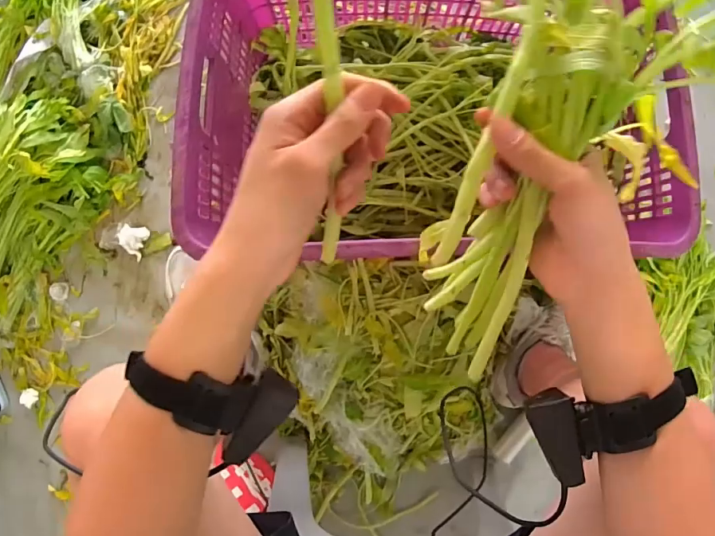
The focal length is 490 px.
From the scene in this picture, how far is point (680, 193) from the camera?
0.51m

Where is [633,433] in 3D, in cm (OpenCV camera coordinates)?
(17.4, 10.6, 26.4)

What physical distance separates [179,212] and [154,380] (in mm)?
274

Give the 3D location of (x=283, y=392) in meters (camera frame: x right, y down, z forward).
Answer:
(-0.051, 0.082, 0.319)

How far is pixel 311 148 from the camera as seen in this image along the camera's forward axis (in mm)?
262

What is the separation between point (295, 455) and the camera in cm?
78.7

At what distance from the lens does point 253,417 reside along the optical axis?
1.021 ft

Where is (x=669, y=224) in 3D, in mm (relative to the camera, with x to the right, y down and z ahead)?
(396, -61, 534)

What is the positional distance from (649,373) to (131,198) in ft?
3.02

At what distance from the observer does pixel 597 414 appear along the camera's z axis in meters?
0.29

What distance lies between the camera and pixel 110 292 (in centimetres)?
90.4

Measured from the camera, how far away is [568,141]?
0.924ft

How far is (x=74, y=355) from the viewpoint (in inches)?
35.88

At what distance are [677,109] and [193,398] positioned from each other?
613 mm

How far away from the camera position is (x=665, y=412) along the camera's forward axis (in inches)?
10.34

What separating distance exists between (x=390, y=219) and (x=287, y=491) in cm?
45.9
